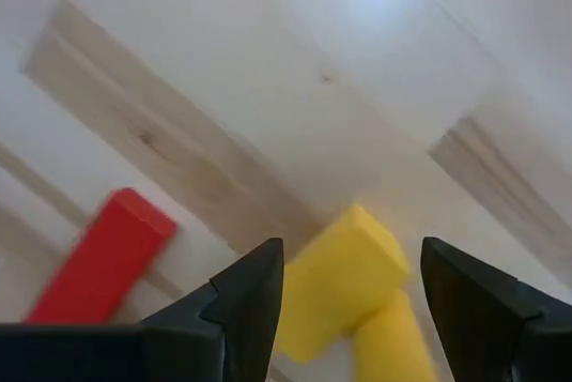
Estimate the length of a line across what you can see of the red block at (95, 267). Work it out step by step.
Real size ≈ 2.9 cm
Opposite edges: (73, 251), (126, 291)
Size in the image = √((126 - 73)² + (291 - 251)²) = 66 px
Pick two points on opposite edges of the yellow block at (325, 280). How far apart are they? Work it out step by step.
Real size ≈ 3.5 cm
Opposite edges: (299, 252), (361, 320)
Size in the image = √((361 - 299)² + (320 - 252)²) = 92 px
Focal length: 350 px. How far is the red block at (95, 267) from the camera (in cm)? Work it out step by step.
Depth = focal length × real size / size in the image = 350 × 2.9 / 66 = 15.4 cm
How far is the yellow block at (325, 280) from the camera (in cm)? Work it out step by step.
Depth = focal length × real size / size in the image = 350 × 3.5 / 92 = 13.3 cm
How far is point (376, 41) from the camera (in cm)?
13.3
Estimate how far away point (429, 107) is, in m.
0.138
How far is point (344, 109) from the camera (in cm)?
14.0
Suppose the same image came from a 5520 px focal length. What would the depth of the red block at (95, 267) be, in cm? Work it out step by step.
Depth = focal length × real size / size in the image = 5520 × 2.9 / 66 = 242.5 cm
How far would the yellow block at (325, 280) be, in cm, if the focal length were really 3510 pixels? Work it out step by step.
Depth = focal length × real size / size in the image = 3510 × 3.5 / 92 = 133.5 cm
